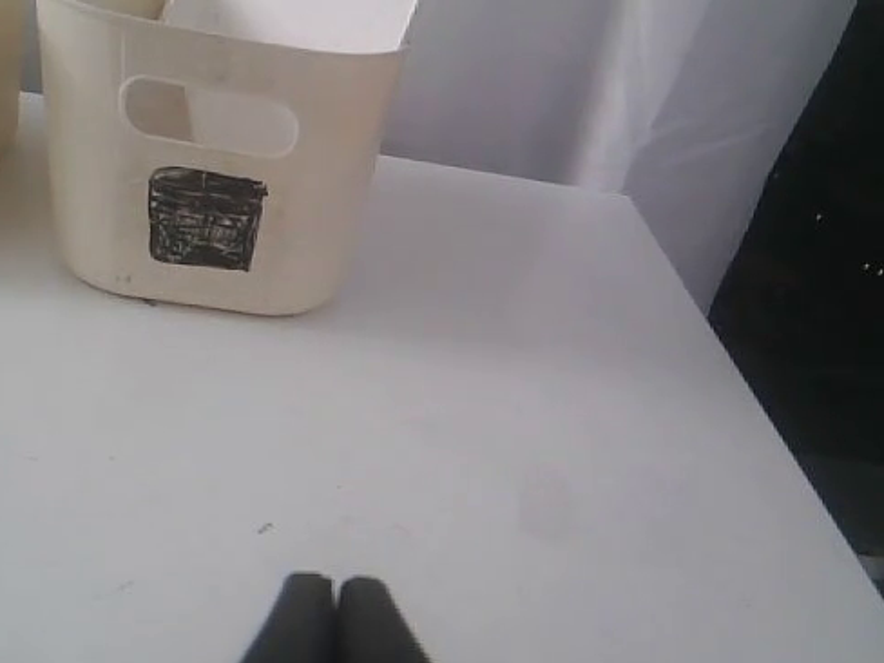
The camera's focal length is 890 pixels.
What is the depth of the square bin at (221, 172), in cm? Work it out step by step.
Actual size ≈ 15.6 cm
Edges: (49, 158), (375, 158)
Apparent size = 375 - 49 = 326 px
Distance from the camera = focal length · actual size / apparent size = 890 · 15.6 / 326 = 42.6 cm
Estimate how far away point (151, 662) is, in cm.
30.3
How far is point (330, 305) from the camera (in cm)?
51.7
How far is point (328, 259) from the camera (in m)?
0.47
